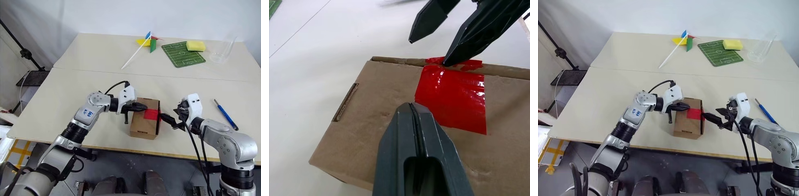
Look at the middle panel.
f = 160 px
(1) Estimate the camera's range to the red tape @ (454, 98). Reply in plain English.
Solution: The range from the camera to the red tape @ (454, 98) is 0.112m.
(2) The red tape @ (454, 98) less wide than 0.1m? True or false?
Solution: True.
